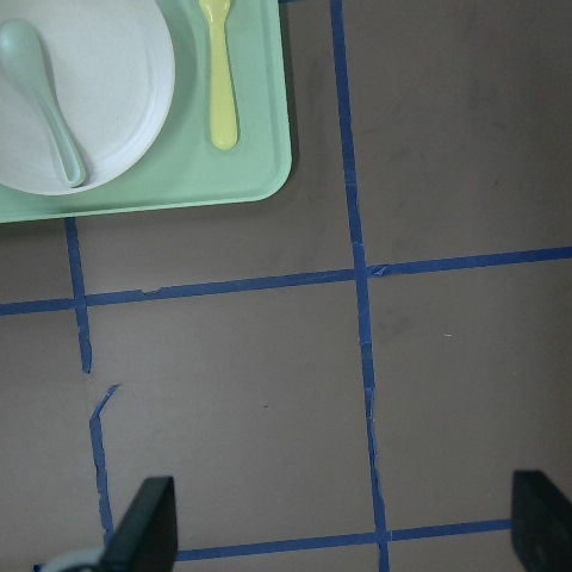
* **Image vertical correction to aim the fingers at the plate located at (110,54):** up
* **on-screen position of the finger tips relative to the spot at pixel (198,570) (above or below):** above
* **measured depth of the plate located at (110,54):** 46.4 centimeters
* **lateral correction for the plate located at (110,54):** left: 17.3 centimeters
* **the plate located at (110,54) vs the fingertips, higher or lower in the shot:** higher
